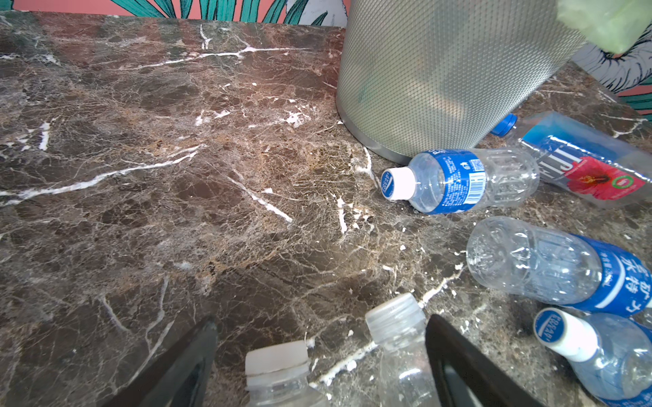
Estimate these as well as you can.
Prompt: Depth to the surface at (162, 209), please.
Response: I'd estimate 0.220 metres.

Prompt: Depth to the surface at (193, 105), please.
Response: I'd estimate 0.294 metres.

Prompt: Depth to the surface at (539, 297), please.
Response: I'd estimate 0.196 metres.

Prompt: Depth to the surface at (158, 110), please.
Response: I'd estimate 0.282 metres.

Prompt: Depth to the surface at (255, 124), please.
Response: I'd estimate 0.294 metres.

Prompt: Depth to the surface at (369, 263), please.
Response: I'd estimate 0.224 metres.

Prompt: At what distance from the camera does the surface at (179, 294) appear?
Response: Its depth is about 0.187 metres.

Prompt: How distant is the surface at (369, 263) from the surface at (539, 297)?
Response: It's about 0.143 metres.

